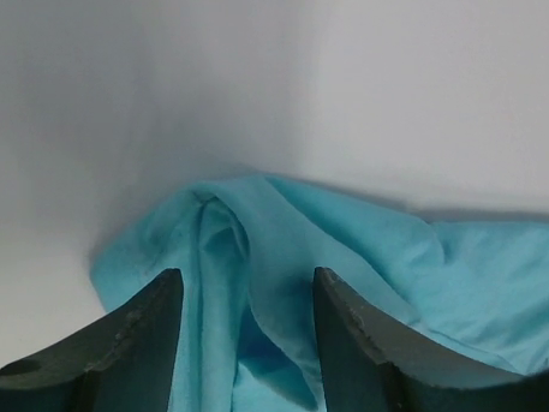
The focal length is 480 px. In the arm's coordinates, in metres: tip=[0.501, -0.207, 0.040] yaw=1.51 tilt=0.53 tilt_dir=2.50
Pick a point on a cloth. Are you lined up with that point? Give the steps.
Cloth: pixel (524, 297)
Spot straight below the gripper: (242, 268)
Error right in the image ≈ 0.146 m
Error up in the image ≈ -0.055 m
Image right, in the arm's axes = (cos(yaw), sin(yaw)) = (cos(1.51), sin(1.51)) = (0.061, 0.998)
Image up, in the arm's axes = (-sin(yaw), cos(yaw)) = (-0.998, 0.061)
Move = error right × image right + error up × image up = 0.146 × (0.061, 0.998) + (-0.055) × (-0.998, 0.061) = (0.064, 0.142) m
Target = tip + move = (0.501, -0.207) + (0.064, 0.142) = (0.565, -0.065) m
Distance to move = √(0.064² + 0.142²) = 0.156 m
Lined up (within 0.02 m)? 0.156 ≥ 0.02, so no
